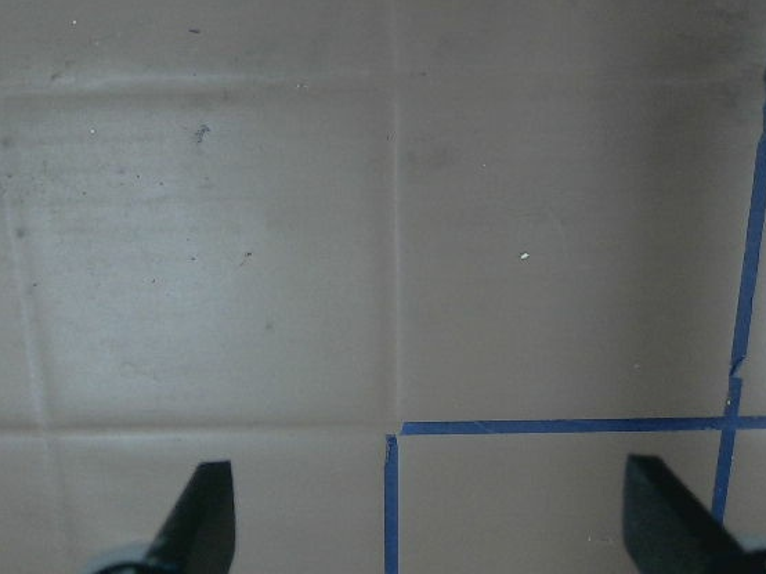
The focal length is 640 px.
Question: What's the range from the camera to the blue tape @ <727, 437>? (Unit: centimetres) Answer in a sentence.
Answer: Seen from the camera, the blue tape @ <727, 437> lies at a depth of 44.4 cm.

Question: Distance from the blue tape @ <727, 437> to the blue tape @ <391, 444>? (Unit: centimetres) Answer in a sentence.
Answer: The vector from the blue tape @ <391, 444> to the blue tape @ <727, 437> has a length of 23.3 cm.

